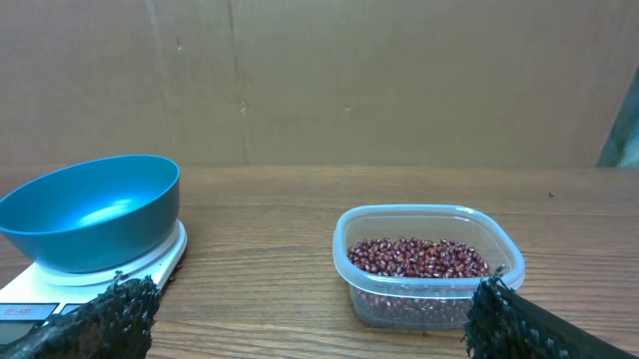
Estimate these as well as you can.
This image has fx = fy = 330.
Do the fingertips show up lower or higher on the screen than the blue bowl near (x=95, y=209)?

lower

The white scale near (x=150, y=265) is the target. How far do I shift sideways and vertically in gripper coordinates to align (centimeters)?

left: 17.8 cm; down: 15.6 cm

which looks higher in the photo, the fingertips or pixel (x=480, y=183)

pixel (x=480, y=183)

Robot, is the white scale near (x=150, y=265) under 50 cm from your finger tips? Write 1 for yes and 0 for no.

1

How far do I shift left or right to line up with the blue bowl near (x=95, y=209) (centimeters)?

left: 27.7 cm

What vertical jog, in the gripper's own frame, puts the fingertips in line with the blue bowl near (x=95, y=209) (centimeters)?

down: 13.1 cm

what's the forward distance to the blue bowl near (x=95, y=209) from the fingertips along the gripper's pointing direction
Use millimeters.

273 mm

